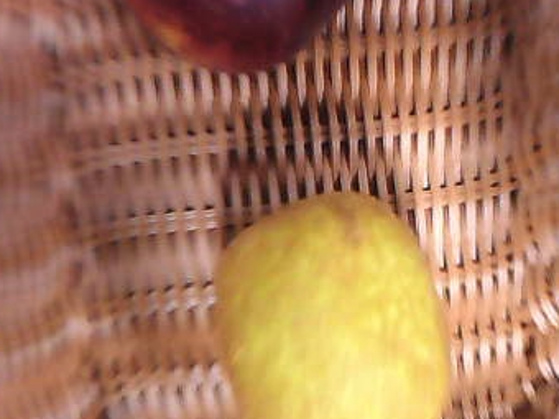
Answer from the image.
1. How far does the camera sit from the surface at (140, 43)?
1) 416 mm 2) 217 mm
2) 217 mm
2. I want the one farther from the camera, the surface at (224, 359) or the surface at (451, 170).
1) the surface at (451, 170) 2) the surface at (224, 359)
1) the surface at (451, 170)
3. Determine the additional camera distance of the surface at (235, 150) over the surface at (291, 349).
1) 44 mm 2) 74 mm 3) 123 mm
1) 44 mm
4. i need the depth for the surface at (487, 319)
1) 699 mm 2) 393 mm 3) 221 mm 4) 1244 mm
3) 221 mm
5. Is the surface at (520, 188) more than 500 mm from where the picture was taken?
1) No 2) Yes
1) No
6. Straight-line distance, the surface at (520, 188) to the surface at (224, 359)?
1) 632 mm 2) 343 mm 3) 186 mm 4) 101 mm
4) 101 mm
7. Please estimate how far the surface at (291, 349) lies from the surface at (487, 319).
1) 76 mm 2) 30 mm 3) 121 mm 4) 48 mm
1) 76 mm
